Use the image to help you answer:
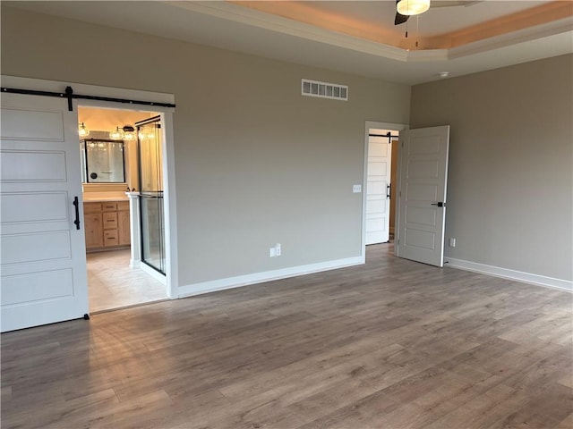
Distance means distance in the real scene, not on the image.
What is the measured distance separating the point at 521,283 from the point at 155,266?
493 centimetres

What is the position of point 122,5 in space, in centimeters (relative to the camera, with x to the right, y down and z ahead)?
(-140, -179, 319)

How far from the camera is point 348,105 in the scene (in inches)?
219

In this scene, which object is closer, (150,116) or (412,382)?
(412,382)

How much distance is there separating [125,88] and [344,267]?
383cm

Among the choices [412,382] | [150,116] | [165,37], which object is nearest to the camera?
[412,382]

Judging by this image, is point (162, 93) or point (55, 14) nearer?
point (55, 14)

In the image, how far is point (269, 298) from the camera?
4.32 meters

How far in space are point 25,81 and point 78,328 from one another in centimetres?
228

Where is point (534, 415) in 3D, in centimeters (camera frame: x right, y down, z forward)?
(150, 122, 226)

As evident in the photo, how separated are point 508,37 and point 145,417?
497 cm

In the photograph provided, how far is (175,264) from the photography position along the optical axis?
14.0ft

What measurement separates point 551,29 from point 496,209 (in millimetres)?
2340

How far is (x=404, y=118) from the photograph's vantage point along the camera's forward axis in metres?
6.27

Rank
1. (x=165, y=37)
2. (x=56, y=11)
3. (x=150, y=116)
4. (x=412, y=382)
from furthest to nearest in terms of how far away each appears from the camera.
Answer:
(x=150, y=116) > (x=165, y=37) > (x=56, y=11) > (x=412, y=382)

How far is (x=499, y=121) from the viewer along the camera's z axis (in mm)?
5152

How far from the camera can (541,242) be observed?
4.82 m

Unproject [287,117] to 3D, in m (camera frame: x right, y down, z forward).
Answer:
(0.02, -1.30, 4.98)

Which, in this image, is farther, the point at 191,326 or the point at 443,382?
the point at 191,326

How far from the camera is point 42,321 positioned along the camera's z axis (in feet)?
11.6

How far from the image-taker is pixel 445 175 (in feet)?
18.3

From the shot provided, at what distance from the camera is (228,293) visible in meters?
4.49

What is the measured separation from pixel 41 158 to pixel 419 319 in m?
3.89
